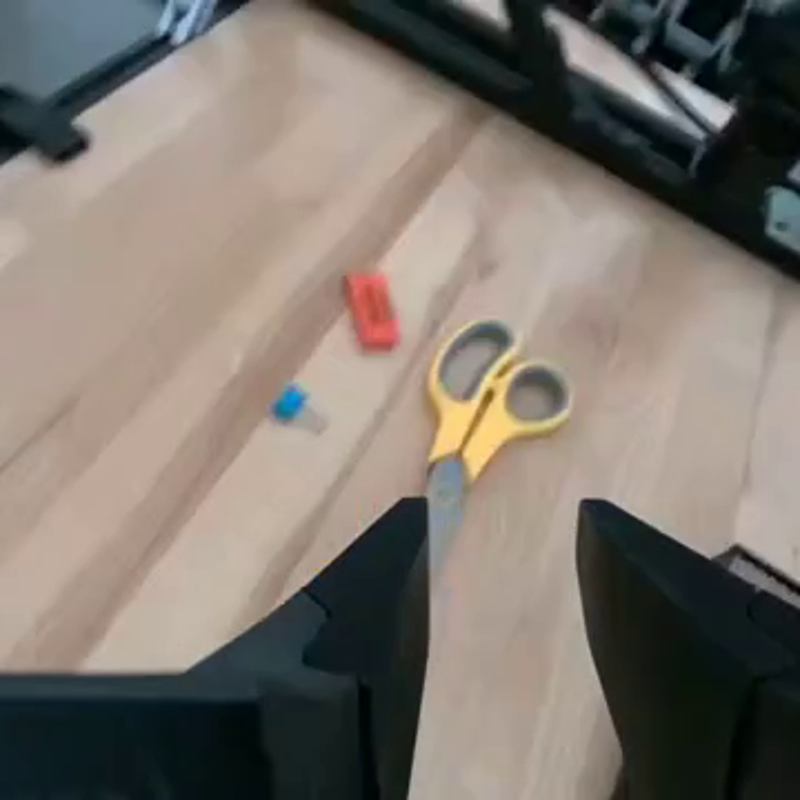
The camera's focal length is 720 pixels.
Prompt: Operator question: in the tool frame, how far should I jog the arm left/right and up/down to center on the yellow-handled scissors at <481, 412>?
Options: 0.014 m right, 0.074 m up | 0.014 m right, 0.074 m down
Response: 0.014 m right, 0.074 m down

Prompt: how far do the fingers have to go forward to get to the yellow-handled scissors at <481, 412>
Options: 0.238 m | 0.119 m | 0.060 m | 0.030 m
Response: 0.238 m

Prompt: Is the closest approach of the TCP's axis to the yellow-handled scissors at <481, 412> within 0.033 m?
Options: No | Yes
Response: No

